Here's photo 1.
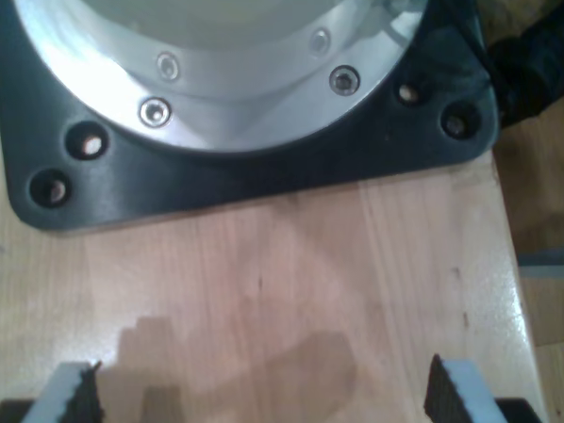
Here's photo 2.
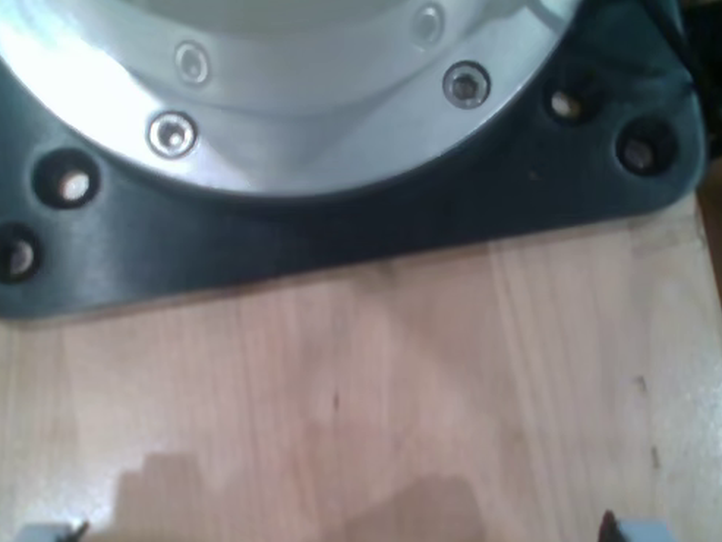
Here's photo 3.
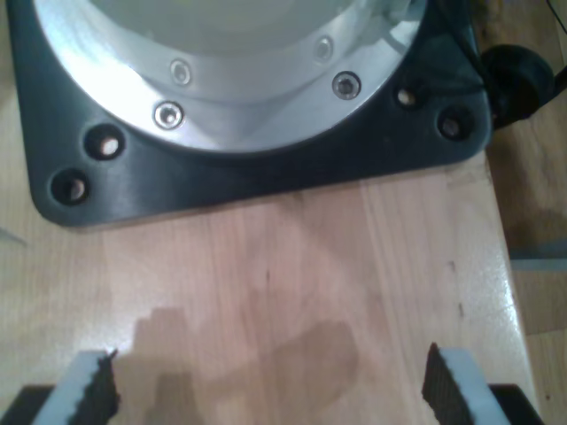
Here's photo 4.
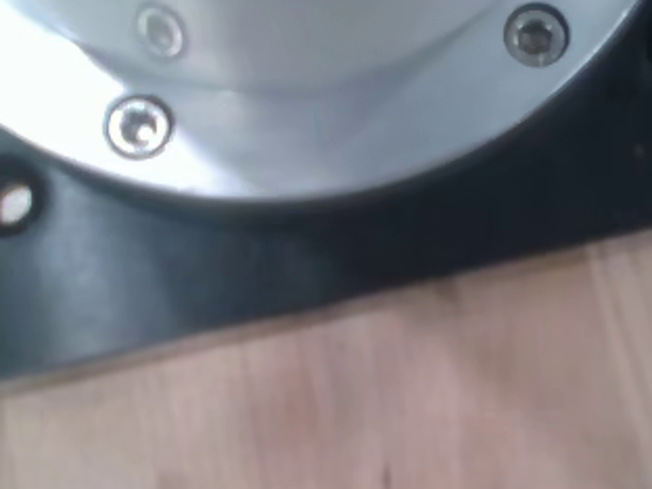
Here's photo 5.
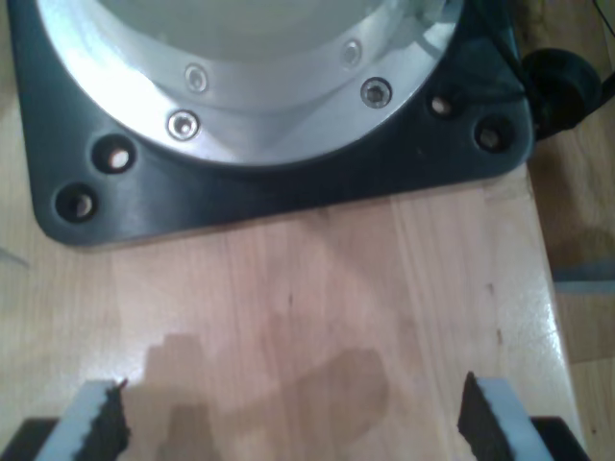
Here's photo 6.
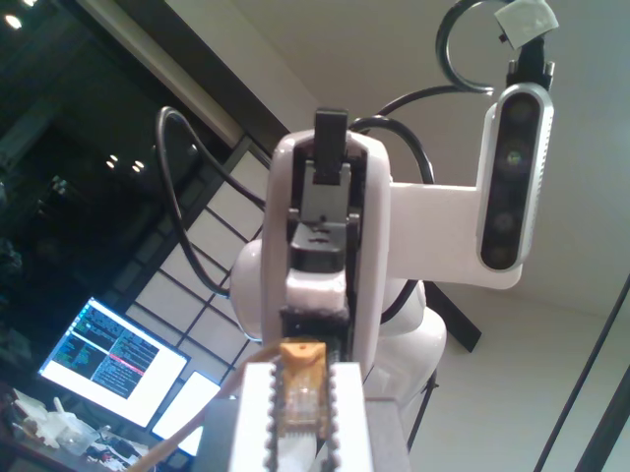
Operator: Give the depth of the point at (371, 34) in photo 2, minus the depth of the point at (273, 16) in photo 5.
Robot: 2.0 cm
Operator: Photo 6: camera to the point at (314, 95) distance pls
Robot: 299.4 cm
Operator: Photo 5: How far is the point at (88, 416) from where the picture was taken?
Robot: 11.2 cm
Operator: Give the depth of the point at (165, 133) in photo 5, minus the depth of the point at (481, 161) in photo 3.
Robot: -2.4 cm
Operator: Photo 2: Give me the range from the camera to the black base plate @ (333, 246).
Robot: 16.7 cm
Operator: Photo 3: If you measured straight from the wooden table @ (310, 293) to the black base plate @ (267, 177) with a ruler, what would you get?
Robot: 4.1 cm
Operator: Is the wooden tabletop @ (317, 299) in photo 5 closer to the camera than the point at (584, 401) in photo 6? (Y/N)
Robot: Y
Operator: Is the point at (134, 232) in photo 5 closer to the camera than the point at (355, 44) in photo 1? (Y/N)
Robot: N
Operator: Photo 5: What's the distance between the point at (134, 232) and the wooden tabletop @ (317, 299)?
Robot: 5.7 cm
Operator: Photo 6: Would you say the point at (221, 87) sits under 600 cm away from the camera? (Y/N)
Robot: Y
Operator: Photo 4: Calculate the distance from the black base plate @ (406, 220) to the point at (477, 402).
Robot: 2.9 cm
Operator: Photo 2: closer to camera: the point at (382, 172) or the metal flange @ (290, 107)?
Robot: the metal flange @ (290, 107)
